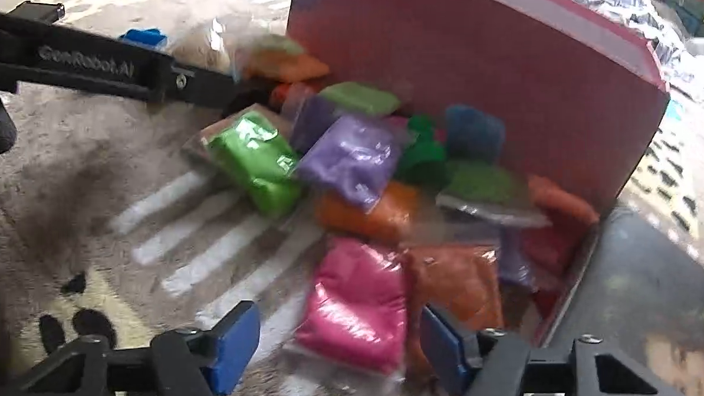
object width the pink bag at (354, 323) ... 4 cm
breadth of the purple bag at (354, 158) ... 4 cm
the purple bag at (354, 158) to the red box at (439, 28) straight line ... 11 cm
